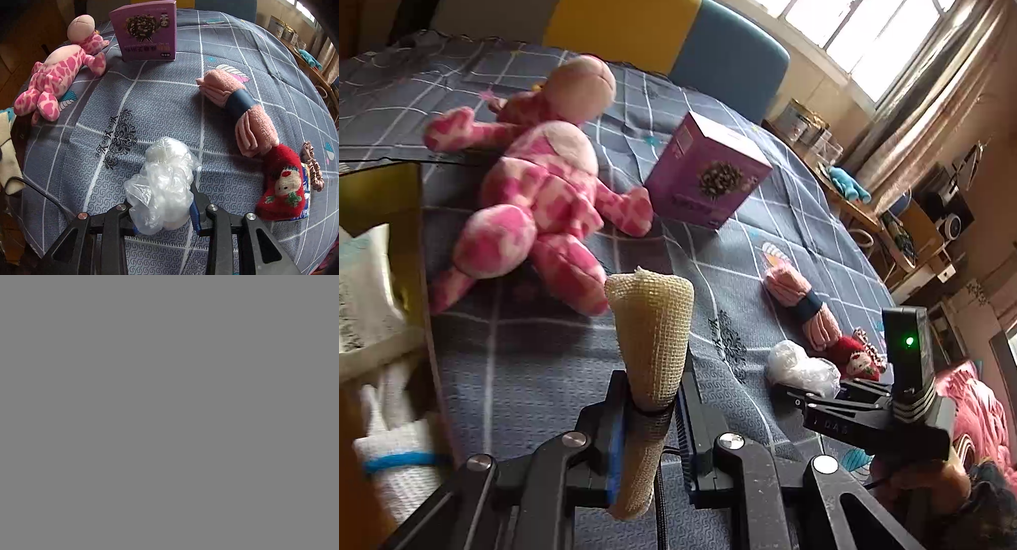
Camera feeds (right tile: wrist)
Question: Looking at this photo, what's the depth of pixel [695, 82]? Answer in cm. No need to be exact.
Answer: 81 centimeters

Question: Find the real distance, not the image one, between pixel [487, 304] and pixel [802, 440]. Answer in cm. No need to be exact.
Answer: 30 centimeters

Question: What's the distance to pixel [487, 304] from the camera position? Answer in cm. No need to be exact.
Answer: 19 centimeters

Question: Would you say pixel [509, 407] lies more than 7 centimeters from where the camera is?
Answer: Yes

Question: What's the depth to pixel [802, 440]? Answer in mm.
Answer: 254 millimeters

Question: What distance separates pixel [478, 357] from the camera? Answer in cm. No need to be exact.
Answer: 16 centimeters

